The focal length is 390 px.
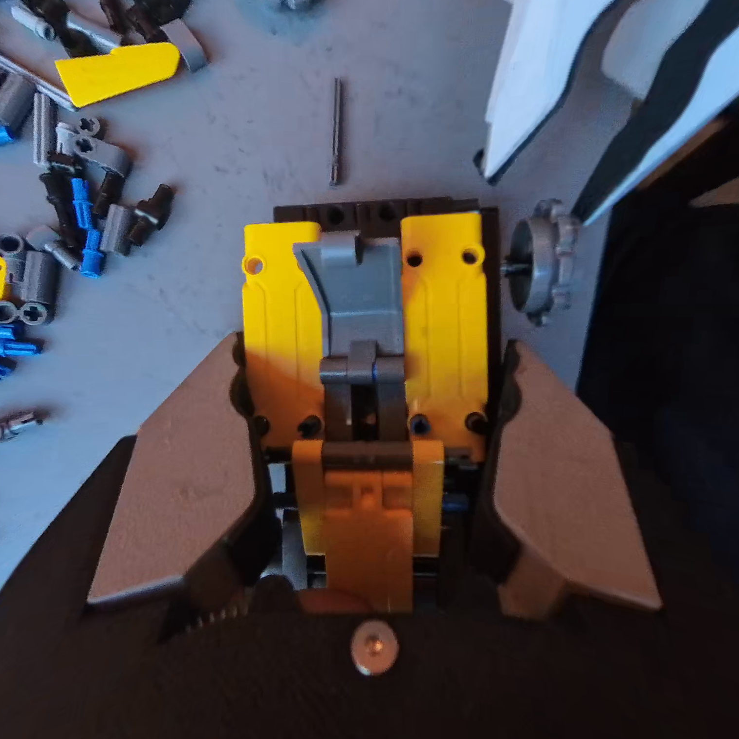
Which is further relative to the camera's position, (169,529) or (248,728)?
(169,529)

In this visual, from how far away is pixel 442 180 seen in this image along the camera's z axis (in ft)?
0.58

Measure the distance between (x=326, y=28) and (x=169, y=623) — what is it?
208 mm

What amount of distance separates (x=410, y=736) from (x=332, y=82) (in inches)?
7.93

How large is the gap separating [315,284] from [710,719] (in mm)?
106

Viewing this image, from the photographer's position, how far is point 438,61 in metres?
0.18

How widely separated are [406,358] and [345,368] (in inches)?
0.73

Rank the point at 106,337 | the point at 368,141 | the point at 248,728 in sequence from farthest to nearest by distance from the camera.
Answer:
the point at 368,141 > the point at 106,337 > the point at 248,728

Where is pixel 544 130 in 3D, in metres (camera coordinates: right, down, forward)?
(0.086, -0.117, 0.192)

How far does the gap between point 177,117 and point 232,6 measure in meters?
0.05

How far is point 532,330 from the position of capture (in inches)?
7.35

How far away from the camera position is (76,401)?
0.14 m

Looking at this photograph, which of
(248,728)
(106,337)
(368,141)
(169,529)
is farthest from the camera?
(368,141)

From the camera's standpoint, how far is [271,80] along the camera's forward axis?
158mm

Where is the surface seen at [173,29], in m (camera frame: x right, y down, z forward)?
(-0.069, -0.120, 0.142)

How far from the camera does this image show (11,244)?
0.426 feet

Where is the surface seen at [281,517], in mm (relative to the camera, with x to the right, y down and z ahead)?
(-28, 47, 124)

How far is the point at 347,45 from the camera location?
167 mm

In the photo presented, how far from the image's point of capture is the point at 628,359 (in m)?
0.25

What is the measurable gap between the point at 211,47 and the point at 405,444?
16.5cm

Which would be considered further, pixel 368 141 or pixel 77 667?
pixel 368 141

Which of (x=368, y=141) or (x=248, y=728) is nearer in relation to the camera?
(x=248, y=728)

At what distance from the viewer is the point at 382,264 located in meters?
0.11
